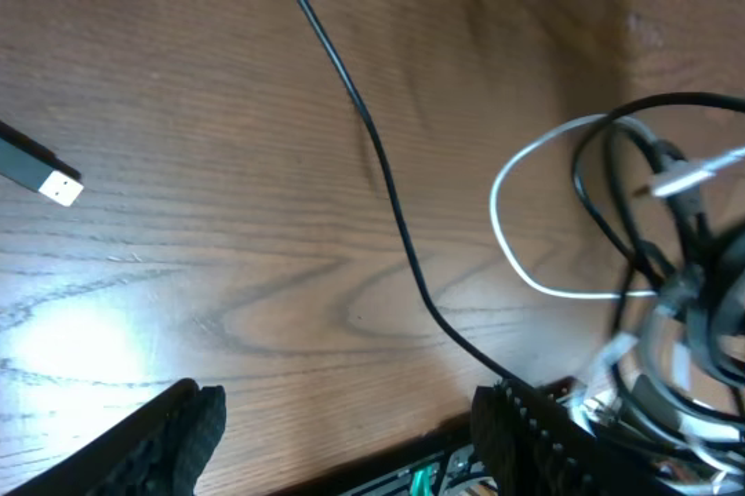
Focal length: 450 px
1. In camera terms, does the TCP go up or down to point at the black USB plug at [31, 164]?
up
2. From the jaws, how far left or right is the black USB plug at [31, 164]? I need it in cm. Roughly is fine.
left by 13 cm
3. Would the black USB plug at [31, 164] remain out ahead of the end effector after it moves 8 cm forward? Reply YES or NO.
YES
